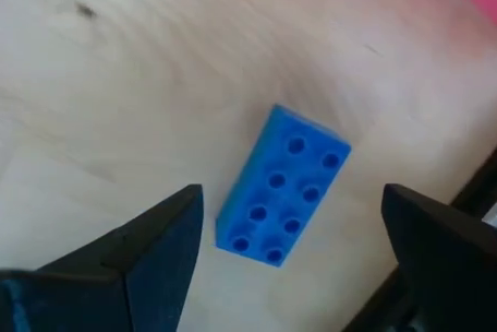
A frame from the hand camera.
Before I go further, how long is the blue studded plastic brick? Reply in plain English.
=> The longest measurement of the blue studded plastic brick is around 6.6 centimeters.
I'm about to grab the blue studded plastic brick. How wide is it? Reply in plain English.
=> Edge to edge, the blue studded plastic brick spans 3.6 centimeters.
